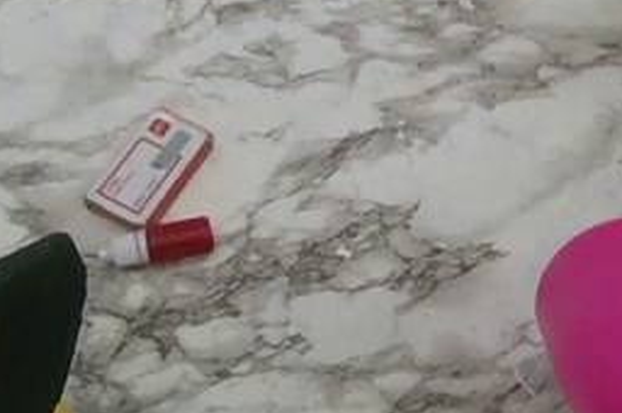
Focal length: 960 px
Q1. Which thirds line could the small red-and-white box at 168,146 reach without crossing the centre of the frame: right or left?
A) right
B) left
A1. B)

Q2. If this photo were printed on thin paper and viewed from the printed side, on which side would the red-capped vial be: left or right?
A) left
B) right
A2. A)

